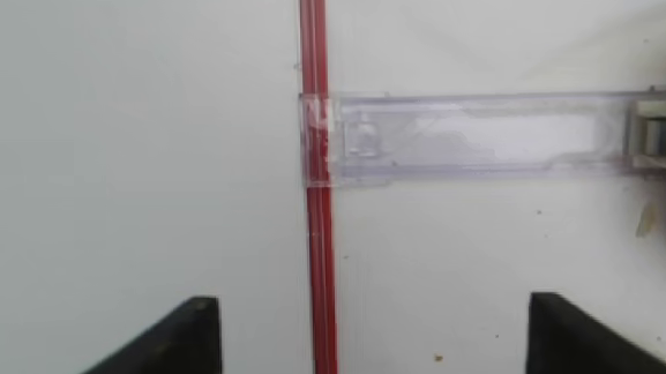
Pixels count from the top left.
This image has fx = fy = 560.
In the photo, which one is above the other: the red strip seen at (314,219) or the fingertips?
the red strip seen at (314,219)
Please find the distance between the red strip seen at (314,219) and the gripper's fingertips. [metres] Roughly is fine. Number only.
0.13
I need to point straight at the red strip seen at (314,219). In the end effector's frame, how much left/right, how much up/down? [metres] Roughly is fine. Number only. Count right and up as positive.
[-0.02, -0.03]
